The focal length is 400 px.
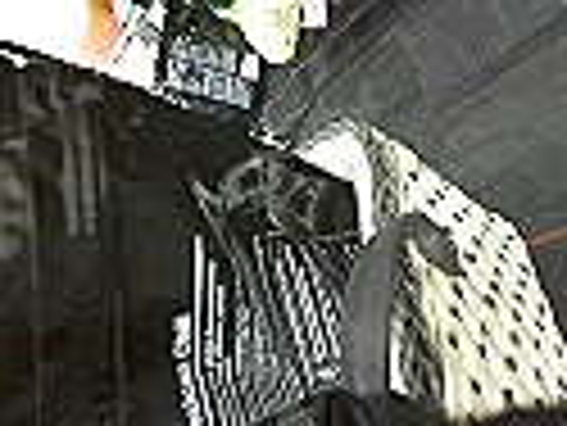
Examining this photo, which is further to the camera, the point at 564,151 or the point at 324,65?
the point at 324,65

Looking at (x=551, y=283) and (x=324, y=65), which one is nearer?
(x=551, y=283)

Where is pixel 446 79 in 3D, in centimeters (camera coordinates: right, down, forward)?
(36.2, -29.6, 87.2)

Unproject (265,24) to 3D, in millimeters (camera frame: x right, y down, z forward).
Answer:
(-41, -433, 914)

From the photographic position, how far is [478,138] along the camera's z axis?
802 millimetres

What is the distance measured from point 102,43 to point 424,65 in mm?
701

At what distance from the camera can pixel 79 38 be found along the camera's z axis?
0.779 m

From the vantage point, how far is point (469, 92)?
2.714 feet

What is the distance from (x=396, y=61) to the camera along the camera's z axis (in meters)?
0.977

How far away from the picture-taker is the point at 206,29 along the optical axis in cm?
97.8

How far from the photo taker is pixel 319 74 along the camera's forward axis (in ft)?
3.882

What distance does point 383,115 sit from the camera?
3.251ft

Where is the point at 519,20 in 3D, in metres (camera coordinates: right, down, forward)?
(0.461, -0.377, 0.766)

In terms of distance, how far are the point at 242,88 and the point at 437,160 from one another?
0.504m

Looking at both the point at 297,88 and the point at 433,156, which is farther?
the point at 297,88

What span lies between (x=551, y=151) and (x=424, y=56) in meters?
0.371

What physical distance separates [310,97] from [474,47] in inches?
19.37

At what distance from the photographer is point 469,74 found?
832mm

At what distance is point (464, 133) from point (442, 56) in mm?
196

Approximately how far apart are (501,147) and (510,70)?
15.3 centimetres

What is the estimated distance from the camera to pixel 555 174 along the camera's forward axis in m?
0.688
